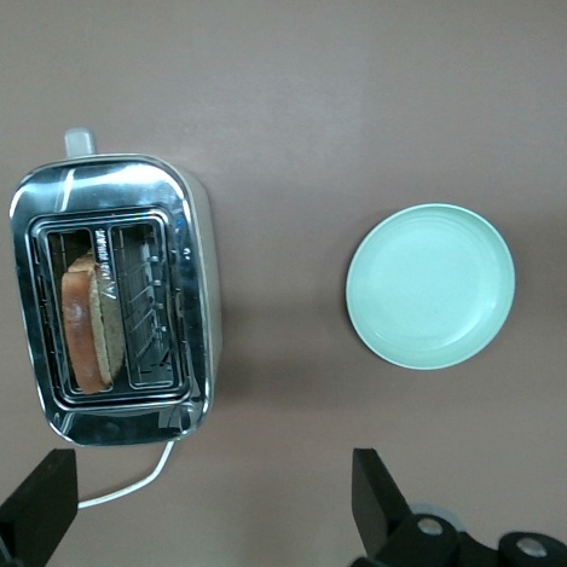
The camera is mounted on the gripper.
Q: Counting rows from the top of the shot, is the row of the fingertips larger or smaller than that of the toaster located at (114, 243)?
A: larger
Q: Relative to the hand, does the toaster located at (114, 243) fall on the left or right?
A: left
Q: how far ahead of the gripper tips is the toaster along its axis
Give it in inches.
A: ~8.8 inches
